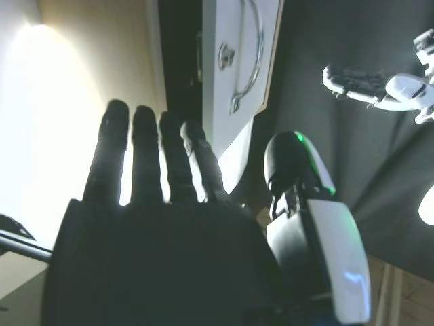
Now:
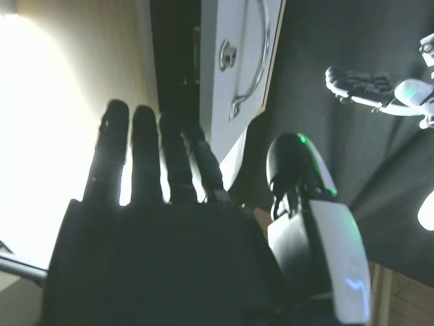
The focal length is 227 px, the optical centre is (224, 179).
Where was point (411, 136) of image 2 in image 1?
[413, 133]
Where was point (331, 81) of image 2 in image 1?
[328, 78]
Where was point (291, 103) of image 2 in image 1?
[295, 103]
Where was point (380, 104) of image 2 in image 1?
[374, 99]
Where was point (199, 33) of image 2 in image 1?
[200, 37]
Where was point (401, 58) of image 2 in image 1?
[401, 56]
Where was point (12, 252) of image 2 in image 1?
[33, 239]
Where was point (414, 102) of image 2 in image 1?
[406, 97]
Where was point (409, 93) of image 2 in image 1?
[400, 88]
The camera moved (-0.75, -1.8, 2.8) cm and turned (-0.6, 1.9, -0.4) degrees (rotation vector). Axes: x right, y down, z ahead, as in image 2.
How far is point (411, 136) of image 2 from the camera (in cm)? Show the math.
In image 1: (413, 133)
Lens distortion: too large to triangulate
Depth by eye ≈ 78.0 cm
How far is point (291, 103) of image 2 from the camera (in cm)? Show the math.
In image 1: (295, 103)
Lens distortion: small
Corrected for the turn = (295, 103) rotated by (0.6, -1.9, 0.4) degrees = (288, 102)
Disparity in x = 288 - 291 = -3 px, too small to triangulate
Depth by eye ≈ 92.7 cm
